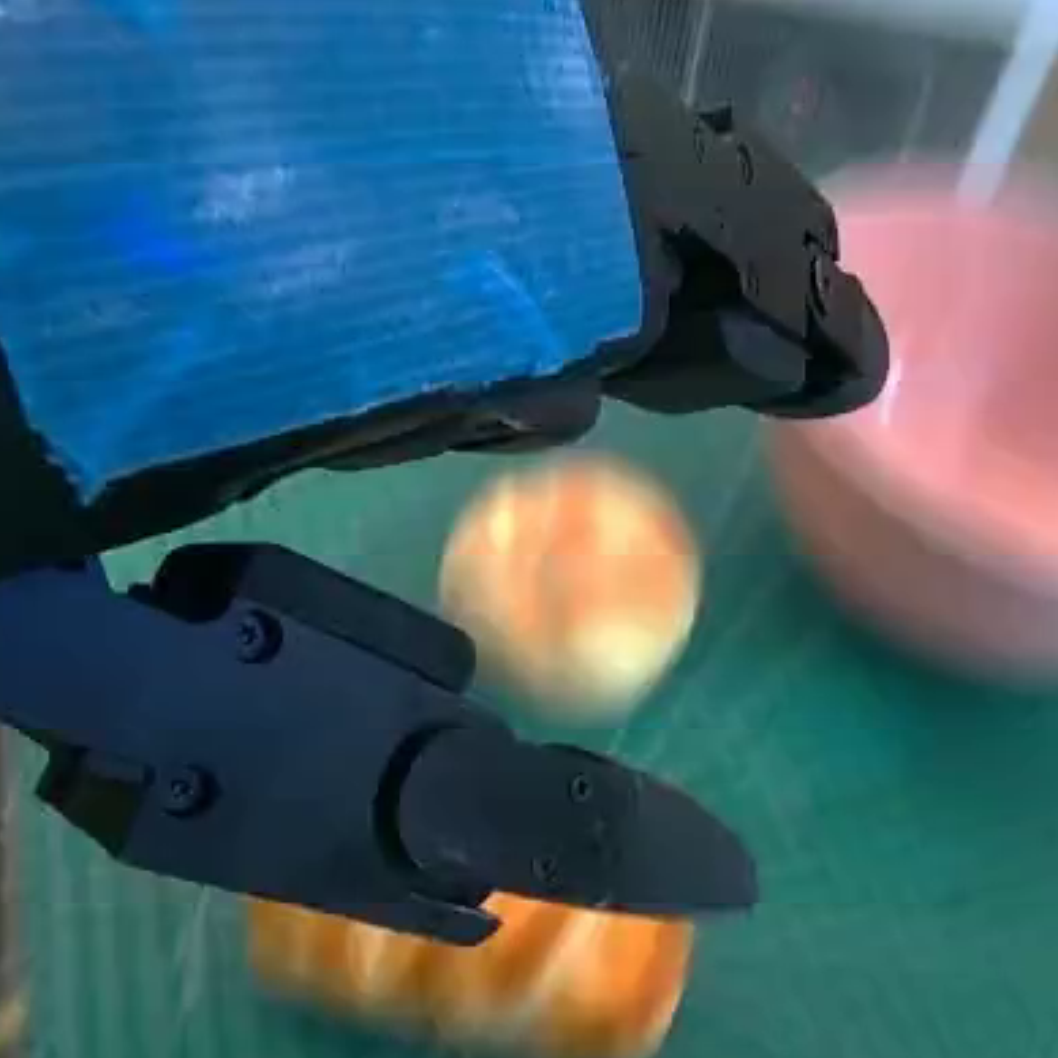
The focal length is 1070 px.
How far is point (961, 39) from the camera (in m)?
1.137
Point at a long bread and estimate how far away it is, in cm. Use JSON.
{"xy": [485, 983], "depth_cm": 23.6}
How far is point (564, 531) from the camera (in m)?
0.309
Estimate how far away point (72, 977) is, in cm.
26.3
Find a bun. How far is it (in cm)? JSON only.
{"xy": [567, 580], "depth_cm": 30.4}
